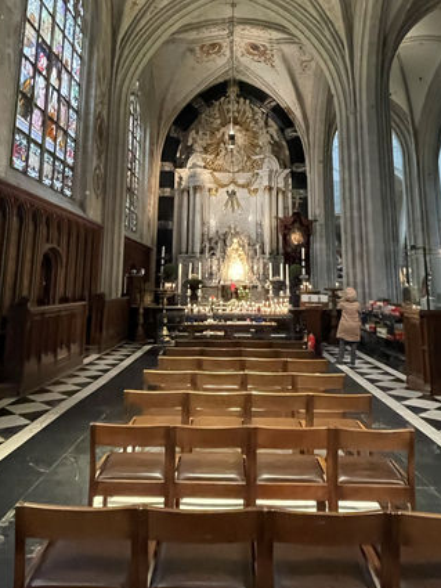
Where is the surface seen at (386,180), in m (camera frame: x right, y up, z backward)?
(4.47, 3.14, -12.71)

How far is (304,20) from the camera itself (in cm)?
1297

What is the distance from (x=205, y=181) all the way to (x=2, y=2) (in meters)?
15.6

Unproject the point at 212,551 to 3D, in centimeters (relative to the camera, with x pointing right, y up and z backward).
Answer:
(-3, -89, -204)

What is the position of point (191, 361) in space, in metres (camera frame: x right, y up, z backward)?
(-0.30, -0.61, -5.24)

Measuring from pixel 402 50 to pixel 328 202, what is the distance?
676cm

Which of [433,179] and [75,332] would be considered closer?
[75,332]

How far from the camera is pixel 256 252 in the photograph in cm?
2092

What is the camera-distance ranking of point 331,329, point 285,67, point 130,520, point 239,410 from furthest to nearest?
point 285,67 → point 331,329 → point 239,410 → point 130,520

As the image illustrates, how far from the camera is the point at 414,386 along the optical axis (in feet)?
23.5

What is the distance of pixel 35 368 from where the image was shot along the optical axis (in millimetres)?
6927

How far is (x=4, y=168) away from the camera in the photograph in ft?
26.0

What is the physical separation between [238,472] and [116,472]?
63cm

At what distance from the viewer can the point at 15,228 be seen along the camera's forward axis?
8370 mm

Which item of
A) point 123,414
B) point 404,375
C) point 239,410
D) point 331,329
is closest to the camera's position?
point 239,410

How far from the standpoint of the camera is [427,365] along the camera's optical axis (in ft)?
21.9

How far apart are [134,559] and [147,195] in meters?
19.5

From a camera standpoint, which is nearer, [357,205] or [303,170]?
[357,205]

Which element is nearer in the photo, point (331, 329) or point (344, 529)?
point (344, 529)

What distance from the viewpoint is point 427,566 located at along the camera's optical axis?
194cm

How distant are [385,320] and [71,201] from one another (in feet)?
24.7

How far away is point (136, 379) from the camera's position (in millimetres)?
7873

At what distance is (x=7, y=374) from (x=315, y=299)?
8693mm
